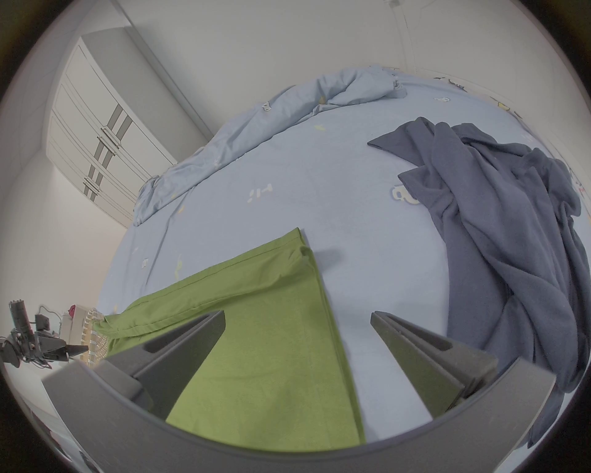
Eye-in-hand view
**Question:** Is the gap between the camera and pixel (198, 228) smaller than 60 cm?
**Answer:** Yes

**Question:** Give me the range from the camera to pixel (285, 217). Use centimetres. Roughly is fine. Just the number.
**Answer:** 21

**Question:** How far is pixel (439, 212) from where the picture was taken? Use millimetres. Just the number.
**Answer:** 118

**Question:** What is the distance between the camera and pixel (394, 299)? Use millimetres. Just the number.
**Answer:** 110

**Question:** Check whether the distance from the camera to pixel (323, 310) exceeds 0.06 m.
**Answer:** Yes

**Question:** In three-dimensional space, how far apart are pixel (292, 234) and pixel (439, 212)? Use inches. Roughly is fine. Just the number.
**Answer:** 6

